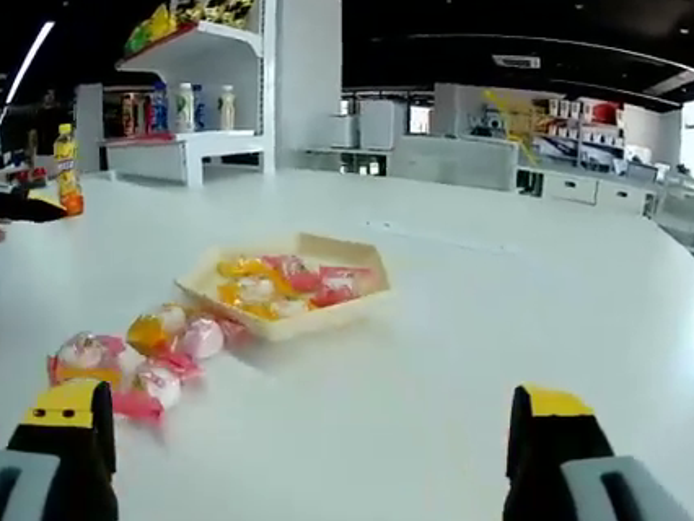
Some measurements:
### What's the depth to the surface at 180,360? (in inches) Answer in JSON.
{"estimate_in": 8.6}

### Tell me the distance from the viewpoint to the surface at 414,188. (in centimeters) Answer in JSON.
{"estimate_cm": 102.3}

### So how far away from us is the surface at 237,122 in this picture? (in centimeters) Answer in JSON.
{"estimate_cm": 118.5}

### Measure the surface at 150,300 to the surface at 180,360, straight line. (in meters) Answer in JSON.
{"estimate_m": 0.132}

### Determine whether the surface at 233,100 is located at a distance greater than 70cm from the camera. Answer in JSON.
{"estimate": true}

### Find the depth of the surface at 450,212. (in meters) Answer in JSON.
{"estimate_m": 0.719}

